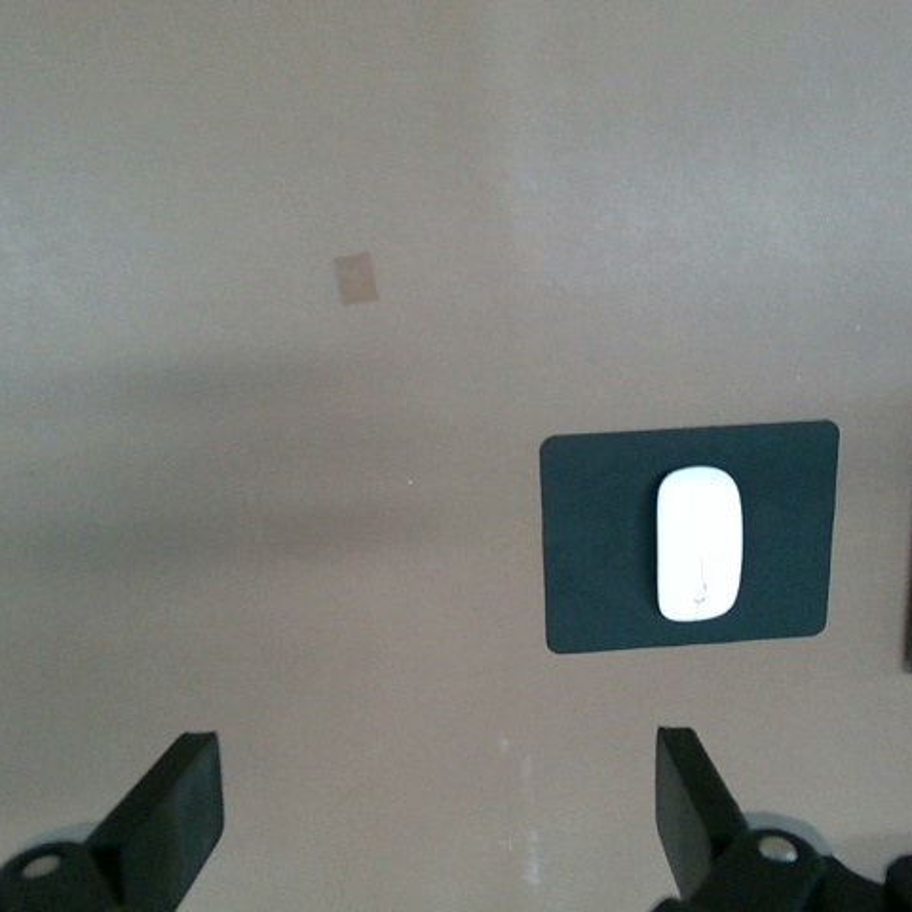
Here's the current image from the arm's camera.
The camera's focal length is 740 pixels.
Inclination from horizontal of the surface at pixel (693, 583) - 1°
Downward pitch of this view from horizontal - 77°
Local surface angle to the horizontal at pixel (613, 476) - 0°
